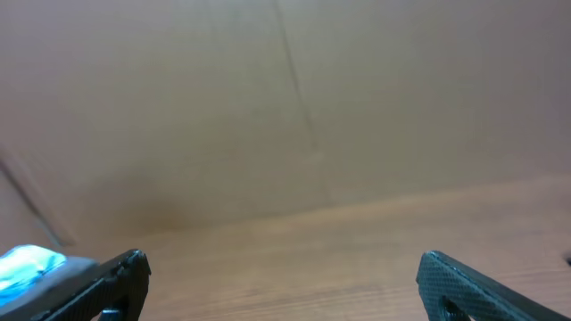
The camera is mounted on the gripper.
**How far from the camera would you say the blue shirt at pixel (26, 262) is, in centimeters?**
About 58.9 centimeters

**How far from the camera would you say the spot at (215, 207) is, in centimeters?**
About 73.2 centimeters

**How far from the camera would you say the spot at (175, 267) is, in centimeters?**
About 59.4 centimeters

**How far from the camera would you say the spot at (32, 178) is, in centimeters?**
About 84.1 centimeters

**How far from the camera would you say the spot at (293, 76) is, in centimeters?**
About 57.3 centimeters

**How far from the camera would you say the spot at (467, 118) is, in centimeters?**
About 53.1 centimeters

